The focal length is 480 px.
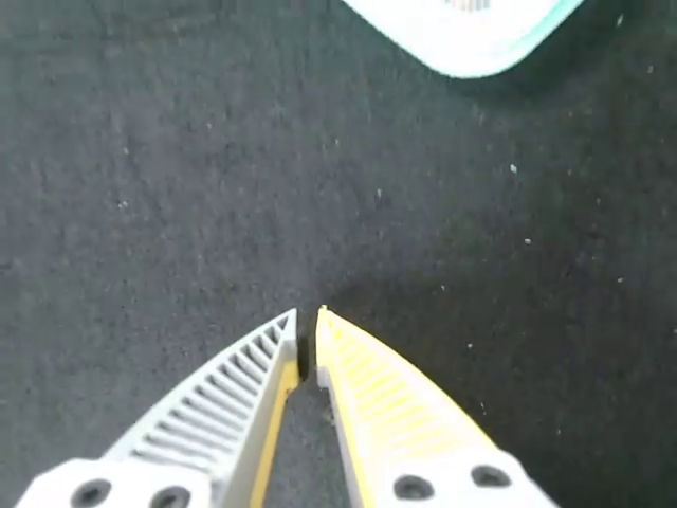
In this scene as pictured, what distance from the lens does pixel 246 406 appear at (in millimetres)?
98

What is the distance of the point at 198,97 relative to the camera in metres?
0.160

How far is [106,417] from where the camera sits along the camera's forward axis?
0.157m

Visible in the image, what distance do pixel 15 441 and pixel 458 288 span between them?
0.504 ft

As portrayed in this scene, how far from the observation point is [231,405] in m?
0.097

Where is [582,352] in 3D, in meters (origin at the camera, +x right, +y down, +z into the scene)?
(0.075, 0.031, 0.141)

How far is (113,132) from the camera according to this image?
163mm

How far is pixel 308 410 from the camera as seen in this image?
0.483 ft

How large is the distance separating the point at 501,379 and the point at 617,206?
0.202 feet

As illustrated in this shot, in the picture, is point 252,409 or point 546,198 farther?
point 546,198

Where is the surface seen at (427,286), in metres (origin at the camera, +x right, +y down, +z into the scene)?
(0.031, 0.012, 0.148)

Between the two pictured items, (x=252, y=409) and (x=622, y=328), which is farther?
(x=622, y=328)

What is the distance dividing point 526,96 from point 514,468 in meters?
0.113

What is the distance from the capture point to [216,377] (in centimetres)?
10.4

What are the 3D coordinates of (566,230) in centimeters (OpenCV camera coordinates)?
(7.1, -0.5, 14.4)

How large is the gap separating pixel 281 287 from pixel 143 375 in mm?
53

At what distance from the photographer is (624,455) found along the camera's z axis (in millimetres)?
138

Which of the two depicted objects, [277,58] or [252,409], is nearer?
[252,409]

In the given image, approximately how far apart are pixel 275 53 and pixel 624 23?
10.9cm

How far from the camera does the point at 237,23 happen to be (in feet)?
0.528

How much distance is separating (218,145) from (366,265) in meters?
0.062
